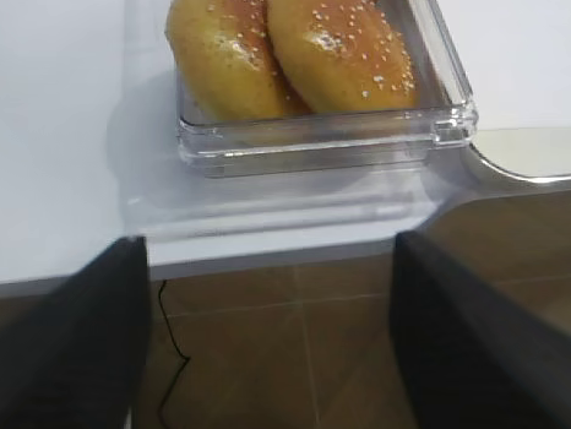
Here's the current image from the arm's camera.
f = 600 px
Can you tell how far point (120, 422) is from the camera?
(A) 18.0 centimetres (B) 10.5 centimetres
(B) 10.5 centimetres
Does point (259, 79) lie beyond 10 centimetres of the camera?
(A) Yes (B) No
(A) Yes
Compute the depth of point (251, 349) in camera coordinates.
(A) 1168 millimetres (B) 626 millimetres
(A) 1168 millimetres
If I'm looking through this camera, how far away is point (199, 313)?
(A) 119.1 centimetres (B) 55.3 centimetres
(A) 119.1 centimetres
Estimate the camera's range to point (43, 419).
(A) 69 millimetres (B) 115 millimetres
(A) 69 millimetres
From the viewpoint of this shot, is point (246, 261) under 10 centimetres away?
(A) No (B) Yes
(A) No
